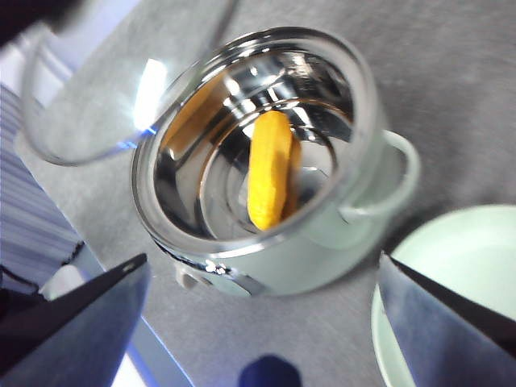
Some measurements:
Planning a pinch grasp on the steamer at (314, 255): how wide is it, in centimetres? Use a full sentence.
In reality, the steamer at (314, 255) is 21.2 centimetres wide.
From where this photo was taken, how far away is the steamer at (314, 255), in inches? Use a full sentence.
Seen from the camera, the steamer at (314, 255) lies at a depth of 11.6 inches.
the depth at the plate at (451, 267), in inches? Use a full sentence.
The plate at (451, 267) appears at a camera distance of 12.7 inches.
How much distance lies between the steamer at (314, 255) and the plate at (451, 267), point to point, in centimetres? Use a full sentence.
The distance from the steamer at (314, 255) to the plate at (451, 267) is 12.9 centimetres.
